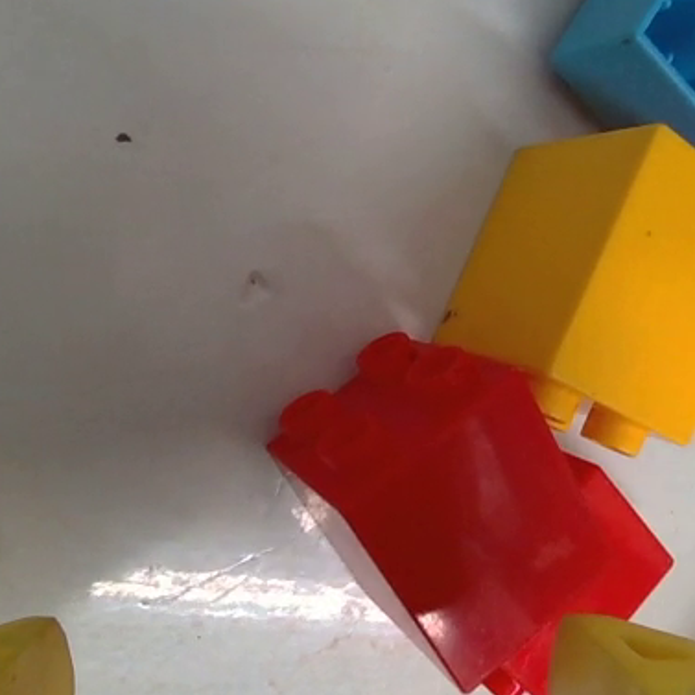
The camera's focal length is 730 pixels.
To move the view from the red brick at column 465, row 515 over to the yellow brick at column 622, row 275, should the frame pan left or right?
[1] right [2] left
1
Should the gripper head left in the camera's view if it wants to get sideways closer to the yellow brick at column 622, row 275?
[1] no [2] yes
1
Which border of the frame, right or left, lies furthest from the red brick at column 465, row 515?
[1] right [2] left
2
